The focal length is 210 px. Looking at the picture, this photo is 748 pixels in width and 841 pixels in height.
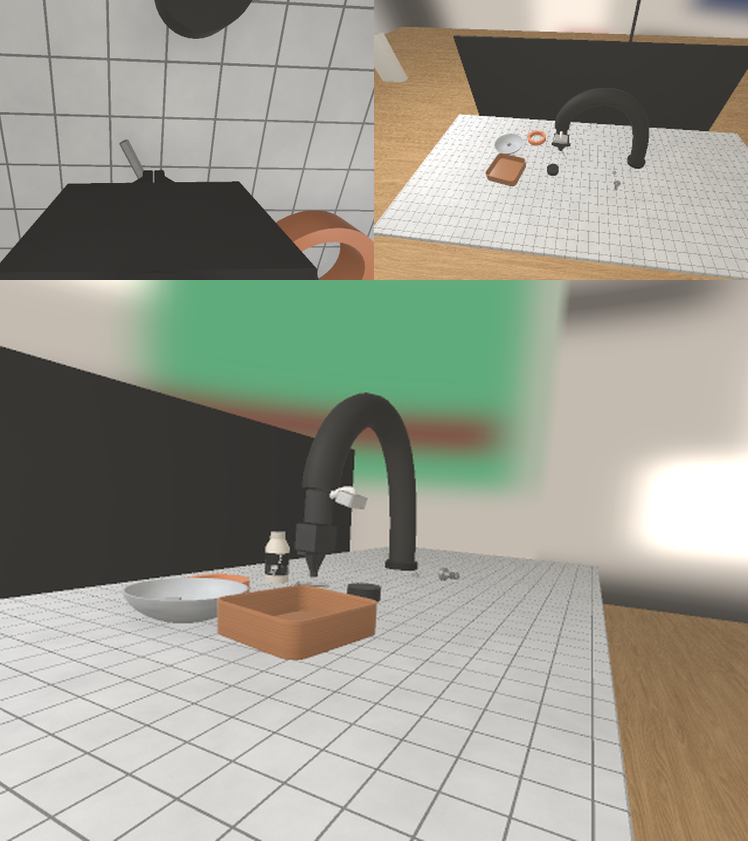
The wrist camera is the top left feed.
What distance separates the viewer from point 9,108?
135mm

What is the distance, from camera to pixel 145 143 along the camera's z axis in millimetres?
163

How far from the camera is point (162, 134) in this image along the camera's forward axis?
0.16 meters

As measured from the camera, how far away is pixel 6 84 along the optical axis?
130 millimetres

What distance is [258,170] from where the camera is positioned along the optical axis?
19.0cm

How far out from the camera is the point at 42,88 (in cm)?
13.6

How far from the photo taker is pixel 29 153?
146 millimetres

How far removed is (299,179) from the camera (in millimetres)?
200
